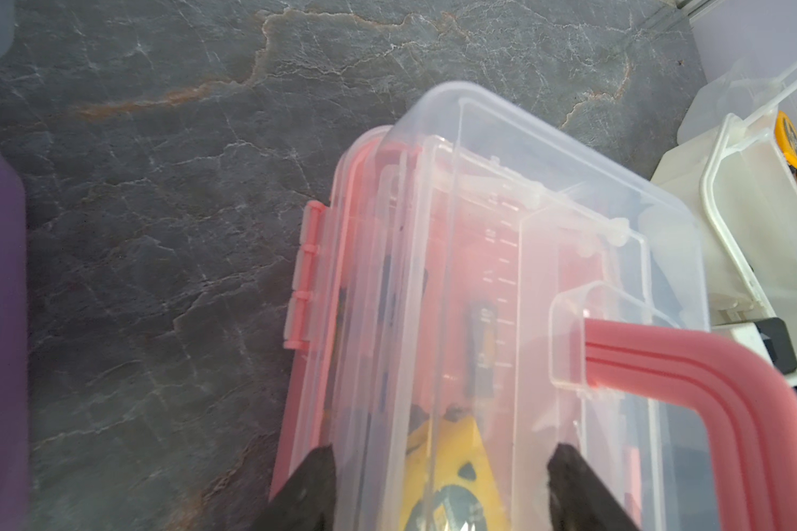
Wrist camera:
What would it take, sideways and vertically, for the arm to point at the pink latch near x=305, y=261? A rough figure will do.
You'd go 59 millimetres left and 13 millimetres up.
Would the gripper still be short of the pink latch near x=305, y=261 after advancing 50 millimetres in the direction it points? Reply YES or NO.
YES.
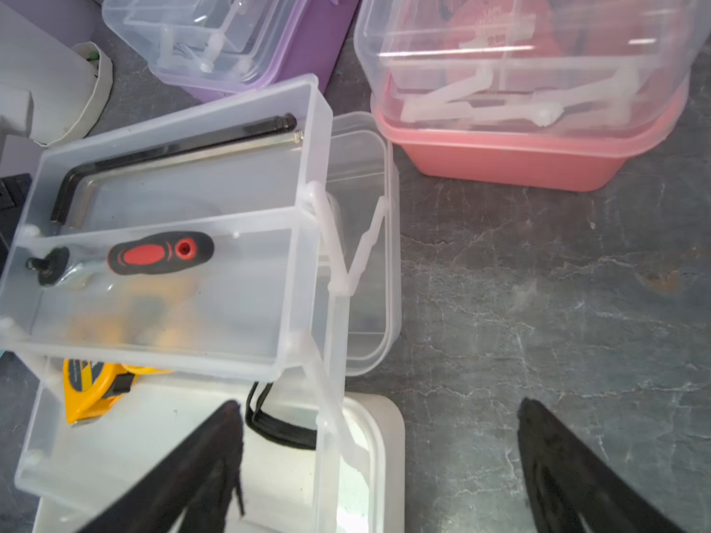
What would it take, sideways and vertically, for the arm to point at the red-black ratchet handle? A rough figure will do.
You'd go 110 millimetres left and 9 millimetres up.
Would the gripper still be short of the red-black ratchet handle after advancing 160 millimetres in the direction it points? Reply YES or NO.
NO.
